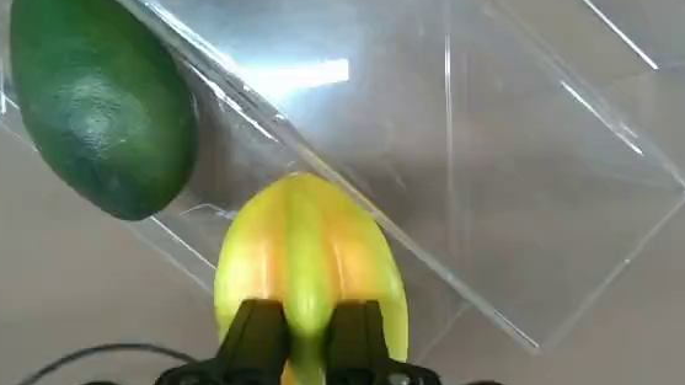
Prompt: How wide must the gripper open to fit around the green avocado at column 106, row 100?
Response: 2.2 inches

